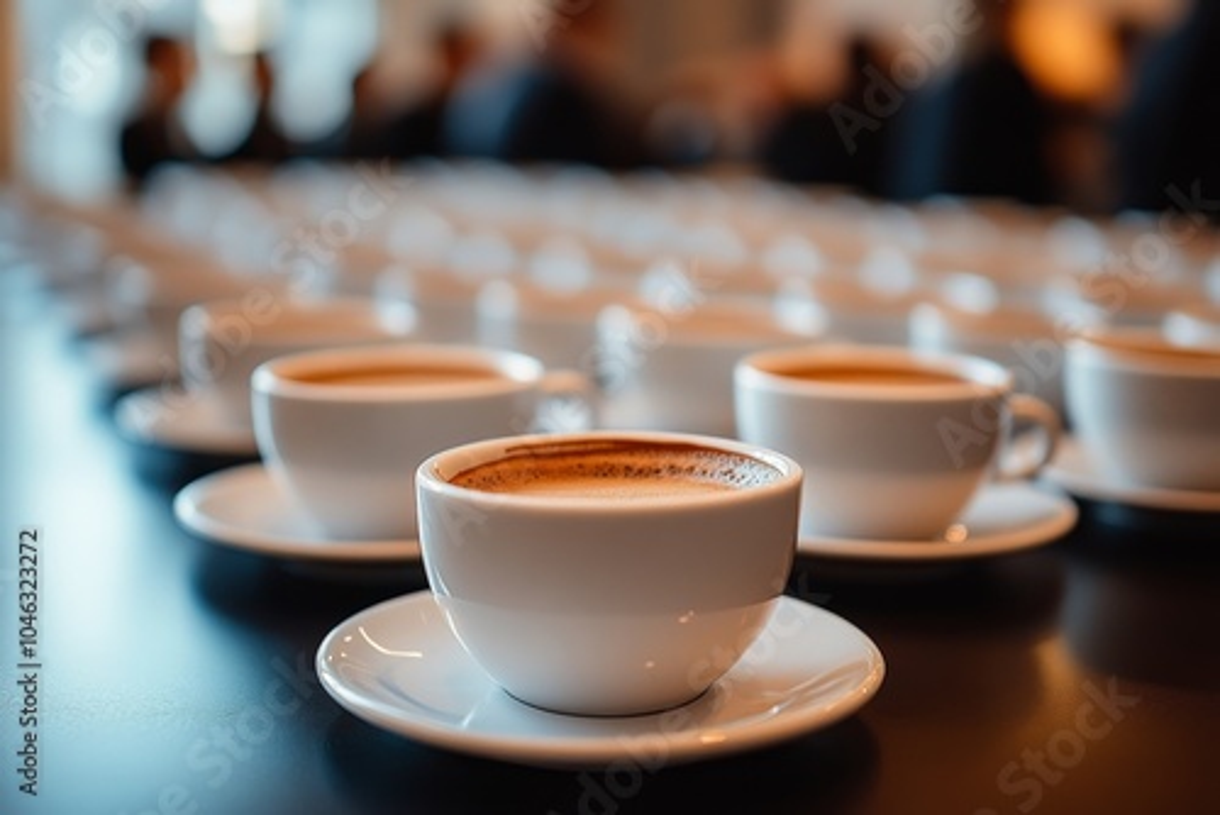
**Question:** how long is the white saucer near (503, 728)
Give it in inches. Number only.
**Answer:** 5.3

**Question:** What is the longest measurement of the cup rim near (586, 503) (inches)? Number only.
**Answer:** 3.9

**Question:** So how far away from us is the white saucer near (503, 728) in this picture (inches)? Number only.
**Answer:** 23.6

